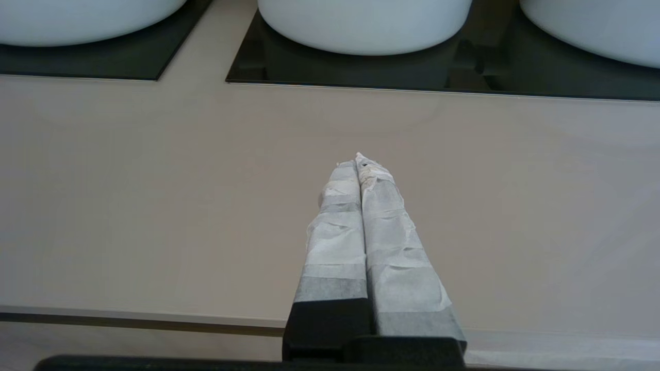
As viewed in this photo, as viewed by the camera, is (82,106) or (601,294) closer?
(601,294)

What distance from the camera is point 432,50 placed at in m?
0.424

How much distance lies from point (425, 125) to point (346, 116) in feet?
0.267

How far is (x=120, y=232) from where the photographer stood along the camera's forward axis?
260 mm

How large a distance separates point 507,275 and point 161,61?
44.0 centimetres

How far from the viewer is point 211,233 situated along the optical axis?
0.259 meters

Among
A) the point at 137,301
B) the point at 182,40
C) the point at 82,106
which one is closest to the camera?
the point at 137,301

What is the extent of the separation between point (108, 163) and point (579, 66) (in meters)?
0.536

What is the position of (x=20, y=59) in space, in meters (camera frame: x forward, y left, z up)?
(0.412, 0.390, 0.160)

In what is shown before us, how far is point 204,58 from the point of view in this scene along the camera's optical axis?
0.419 meters

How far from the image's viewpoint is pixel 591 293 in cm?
22.8

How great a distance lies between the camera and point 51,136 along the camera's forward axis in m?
0.330

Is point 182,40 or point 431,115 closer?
point 431,115

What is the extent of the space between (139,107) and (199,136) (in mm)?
91

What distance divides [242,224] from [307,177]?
0.069 meters

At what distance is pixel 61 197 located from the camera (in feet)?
0.927

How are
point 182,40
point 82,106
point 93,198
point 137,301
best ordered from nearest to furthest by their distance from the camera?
point 137,301, point 93,198, point 82,106, point 182,40

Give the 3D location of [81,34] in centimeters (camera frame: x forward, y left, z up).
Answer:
(42.2, 32.1, 19.6)

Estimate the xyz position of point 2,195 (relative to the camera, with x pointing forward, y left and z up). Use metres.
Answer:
(0.283, 0.284, -0.007)

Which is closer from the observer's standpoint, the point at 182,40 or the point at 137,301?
the point at 137,301

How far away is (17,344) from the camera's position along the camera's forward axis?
0.688 ft

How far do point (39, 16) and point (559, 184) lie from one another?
592mm

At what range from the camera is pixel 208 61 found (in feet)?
1.358
